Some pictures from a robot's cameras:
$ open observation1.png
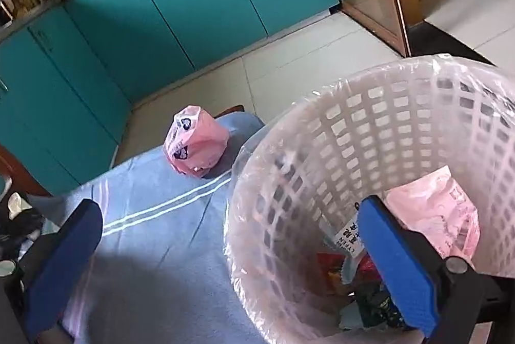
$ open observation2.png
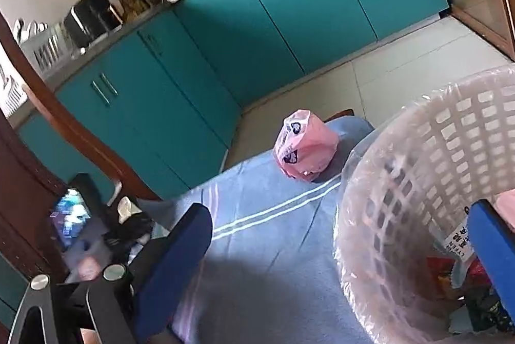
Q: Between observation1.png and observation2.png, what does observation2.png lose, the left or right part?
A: right
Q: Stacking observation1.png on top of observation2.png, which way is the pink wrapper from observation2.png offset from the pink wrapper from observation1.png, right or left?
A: right
